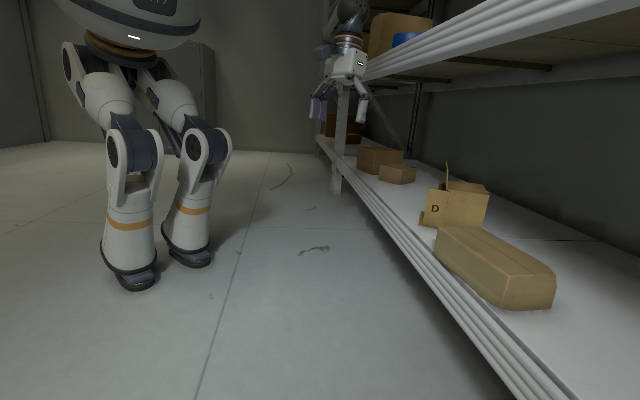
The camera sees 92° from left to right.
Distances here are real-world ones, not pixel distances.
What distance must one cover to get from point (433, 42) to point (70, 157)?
264.4cm

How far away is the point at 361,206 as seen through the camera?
63.98 inches

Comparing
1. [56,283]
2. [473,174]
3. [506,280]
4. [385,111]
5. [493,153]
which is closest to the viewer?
[506,280]

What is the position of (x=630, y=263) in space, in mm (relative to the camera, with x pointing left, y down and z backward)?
(-630, 129, -627)

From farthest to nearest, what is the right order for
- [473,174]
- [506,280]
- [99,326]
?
[473,174] > [99,326] > [506,280]

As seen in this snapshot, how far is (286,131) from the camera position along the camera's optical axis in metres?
3.131

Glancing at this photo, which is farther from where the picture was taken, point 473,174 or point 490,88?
point 473,174

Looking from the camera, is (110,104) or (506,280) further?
(110,104)

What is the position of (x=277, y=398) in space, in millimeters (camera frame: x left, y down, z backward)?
(74, 346, -539)

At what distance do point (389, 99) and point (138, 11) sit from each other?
77.10 inches

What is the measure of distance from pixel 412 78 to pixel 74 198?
1.643 meters

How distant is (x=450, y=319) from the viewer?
77.9 cm

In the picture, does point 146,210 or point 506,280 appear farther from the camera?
point 146,210

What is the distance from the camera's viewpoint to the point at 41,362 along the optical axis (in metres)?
0.576

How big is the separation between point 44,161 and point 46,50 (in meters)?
1.329

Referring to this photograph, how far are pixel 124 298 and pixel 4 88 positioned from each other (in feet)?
9.061

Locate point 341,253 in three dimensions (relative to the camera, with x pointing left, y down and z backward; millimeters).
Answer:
(-76, 188, -1088)

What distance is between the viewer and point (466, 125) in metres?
1.338

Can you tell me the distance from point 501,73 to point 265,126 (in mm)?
2363

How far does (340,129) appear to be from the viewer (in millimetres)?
1698

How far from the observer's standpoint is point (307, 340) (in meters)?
0.676

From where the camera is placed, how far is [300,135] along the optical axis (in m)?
3.157

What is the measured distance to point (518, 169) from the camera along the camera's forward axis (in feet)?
3.386
